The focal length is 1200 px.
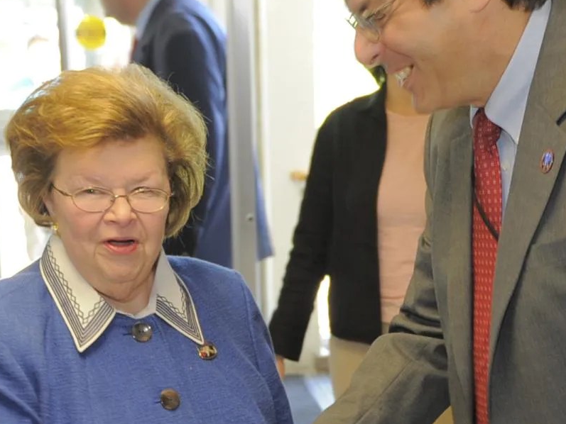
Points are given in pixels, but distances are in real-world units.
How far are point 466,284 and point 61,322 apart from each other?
52 centimetres

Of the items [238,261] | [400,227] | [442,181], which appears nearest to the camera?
[442,181]

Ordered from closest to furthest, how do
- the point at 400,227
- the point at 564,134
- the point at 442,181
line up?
the point at 564,134 → the point at 442,181 → the point at 400,227

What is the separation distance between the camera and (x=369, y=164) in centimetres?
281

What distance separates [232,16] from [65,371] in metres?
2.24

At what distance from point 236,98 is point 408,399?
2.01m

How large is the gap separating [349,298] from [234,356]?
49.1 inches

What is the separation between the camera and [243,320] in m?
1.67

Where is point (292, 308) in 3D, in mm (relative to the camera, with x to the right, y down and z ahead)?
(22, 235, 2918)

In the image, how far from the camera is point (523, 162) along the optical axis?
1417mm

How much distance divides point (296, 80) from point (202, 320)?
2.36 m

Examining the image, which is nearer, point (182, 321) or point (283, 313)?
point (182, 321)

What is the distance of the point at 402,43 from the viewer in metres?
1.52

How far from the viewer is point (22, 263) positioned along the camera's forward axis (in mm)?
4003

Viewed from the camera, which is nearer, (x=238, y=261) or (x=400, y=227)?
(x=400, y=227)

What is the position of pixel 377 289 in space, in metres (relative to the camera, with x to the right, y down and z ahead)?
(0.22, 0.18, 2.81)

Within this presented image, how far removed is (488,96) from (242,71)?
2.10 meters

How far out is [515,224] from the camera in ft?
4.61

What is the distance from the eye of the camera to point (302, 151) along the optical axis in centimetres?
444

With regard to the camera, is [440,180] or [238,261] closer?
[440,180]

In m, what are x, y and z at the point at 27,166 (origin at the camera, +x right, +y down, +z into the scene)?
(-0.33, -0.06, 1.61)

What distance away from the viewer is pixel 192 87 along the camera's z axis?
11.4 feet

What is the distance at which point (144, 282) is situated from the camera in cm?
160
